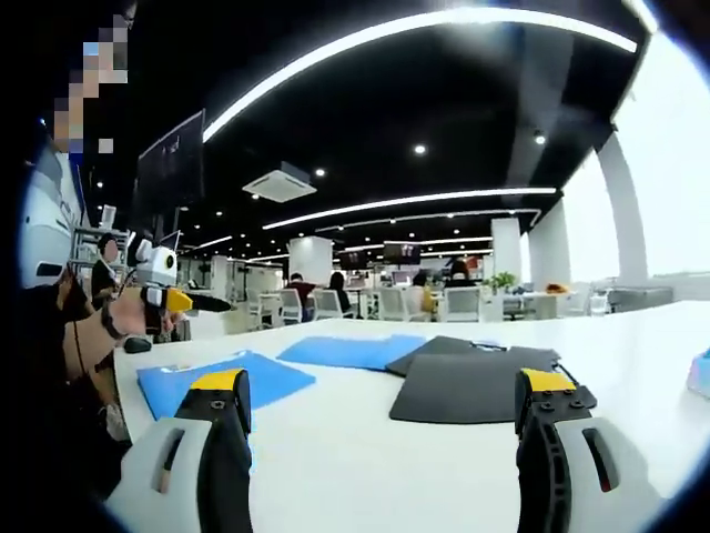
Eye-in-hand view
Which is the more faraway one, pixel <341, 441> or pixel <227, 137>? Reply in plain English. Between pixel <227, 137> and pixel <341, 441>, the one that lies farther from the camera is pixel <227, 137>.
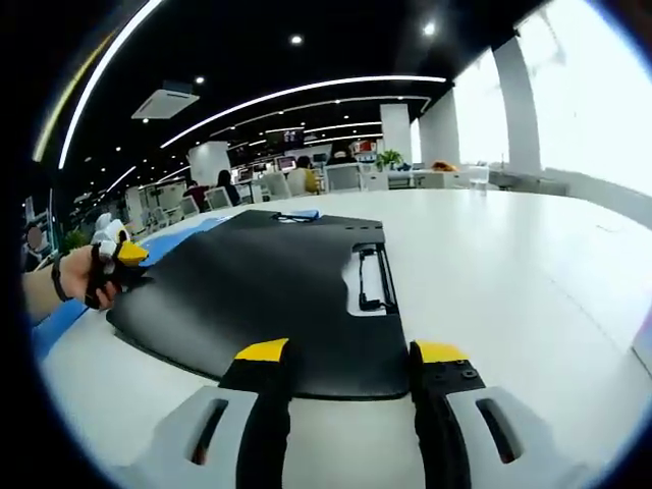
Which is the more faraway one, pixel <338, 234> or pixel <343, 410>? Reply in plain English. Between pixel <343, 410> and pixel <338, 234>, the one that lies farther from the camera is pixel <338, 234>.
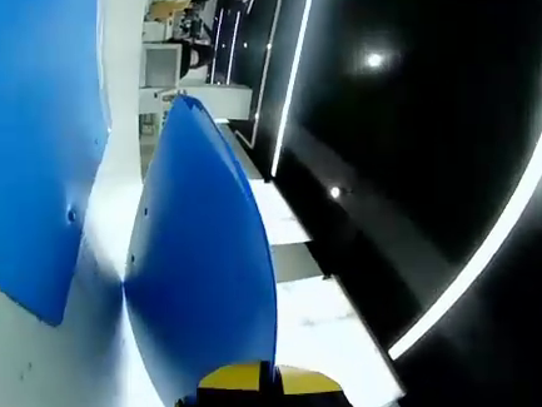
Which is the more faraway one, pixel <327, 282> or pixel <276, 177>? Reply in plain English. Between pixel <276, 177> and pixel <327, 282>, the one that lies farther from the camera is pixel <276, 177>.
